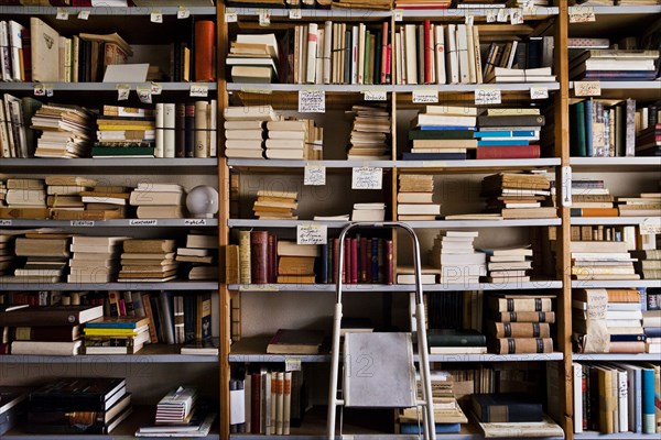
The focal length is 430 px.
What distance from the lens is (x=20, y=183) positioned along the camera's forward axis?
84.2 inches

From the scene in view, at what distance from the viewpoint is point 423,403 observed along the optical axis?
188 centimetres

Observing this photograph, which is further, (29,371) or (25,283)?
(29,371)

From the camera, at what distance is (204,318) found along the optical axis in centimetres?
233

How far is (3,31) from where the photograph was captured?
2064 millimetres

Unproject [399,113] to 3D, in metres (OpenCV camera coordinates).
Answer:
(0.40, -0.62, 2.51)

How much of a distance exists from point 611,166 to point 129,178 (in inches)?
106

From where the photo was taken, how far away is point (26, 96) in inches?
89.7

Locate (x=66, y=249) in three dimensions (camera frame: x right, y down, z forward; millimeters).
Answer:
(-1308, 145, 2146)

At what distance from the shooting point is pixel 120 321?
2125mm

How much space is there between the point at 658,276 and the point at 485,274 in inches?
33.6

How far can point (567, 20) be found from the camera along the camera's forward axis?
211cm

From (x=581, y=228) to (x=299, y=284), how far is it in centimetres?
146

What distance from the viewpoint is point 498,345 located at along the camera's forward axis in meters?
2.09

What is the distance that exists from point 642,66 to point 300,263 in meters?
1.92

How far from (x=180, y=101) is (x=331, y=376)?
5.49 feet

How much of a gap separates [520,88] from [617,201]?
781mm

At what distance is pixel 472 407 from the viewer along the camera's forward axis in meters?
2.25

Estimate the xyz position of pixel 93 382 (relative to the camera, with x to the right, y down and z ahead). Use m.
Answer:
(-1.25, 0.86, 2.28)
